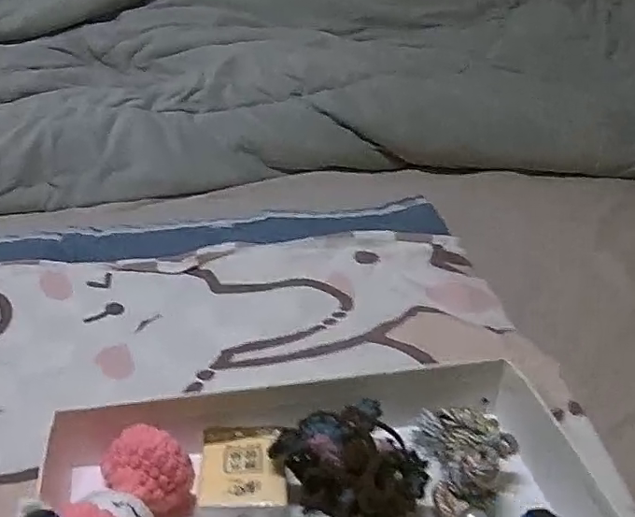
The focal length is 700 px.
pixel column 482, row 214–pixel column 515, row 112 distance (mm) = 205
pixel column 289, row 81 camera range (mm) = 879
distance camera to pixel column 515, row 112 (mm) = 923
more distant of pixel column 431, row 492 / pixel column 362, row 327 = pixel column 362, row 327
